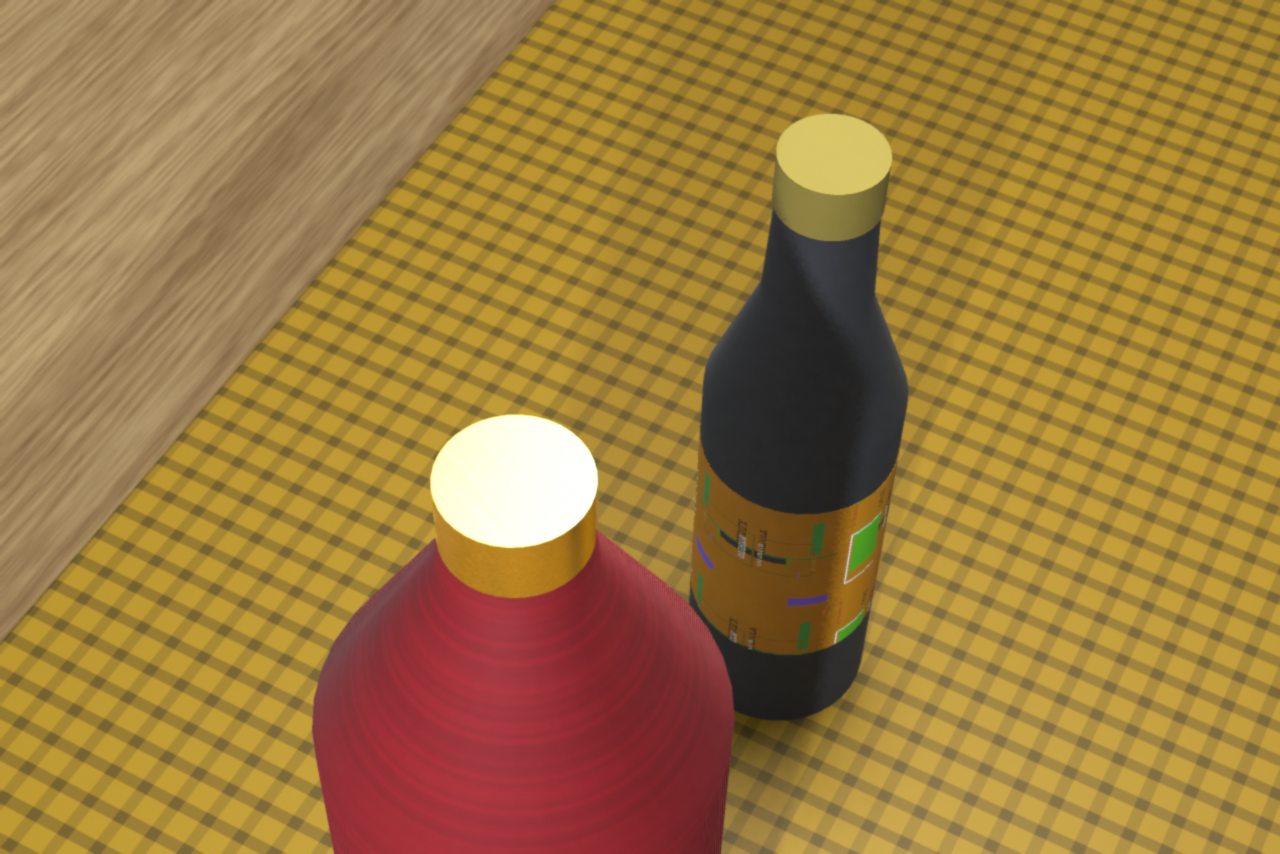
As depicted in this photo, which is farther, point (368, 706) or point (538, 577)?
point (368, 706)

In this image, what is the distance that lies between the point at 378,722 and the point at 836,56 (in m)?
0.567

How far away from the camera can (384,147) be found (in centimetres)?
190.7

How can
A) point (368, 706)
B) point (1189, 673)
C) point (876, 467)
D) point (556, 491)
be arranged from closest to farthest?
point (556, 491) → point (368, 706) → point (876, 467) → point (1189, 673)

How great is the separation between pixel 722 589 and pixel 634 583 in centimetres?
25.5

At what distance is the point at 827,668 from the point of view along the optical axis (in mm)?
705

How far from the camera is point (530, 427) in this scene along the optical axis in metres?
0.400

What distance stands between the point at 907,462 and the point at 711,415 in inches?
7.19

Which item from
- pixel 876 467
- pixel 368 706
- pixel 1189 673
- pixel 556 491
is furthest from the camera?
pixel 1189 673

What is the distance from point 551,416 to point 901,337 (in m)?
0.139

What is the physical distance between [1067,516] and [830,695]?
121 millimetres

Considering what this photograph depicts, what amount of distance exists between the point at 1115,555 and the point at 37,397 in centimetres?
115.4

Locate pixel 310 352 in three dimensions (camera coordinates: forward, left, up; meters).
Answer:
(0.820, 0.124, 0.028)

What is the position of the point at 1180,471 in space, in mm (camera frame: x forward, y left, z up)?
(792, -197, -16)

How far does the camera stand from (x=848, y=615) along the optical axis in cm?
68.6

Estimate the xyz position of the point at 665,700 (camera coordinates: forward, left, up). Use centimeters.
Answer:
(42.8, -0.5, -5.4)

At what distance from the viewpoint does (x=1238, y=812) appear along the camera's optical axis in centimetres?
70.4

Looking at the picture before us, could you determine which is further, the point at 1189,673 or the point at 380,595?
the point at 1189,673

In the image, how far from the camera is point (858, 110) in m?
0.910

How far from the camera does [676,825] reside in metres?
0.434

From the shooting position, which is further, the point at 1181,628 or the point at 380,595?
the point at 1181,628

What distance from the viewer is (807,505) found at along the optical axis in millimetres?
630

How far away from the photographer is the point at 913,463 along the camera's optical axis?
2.599 ft
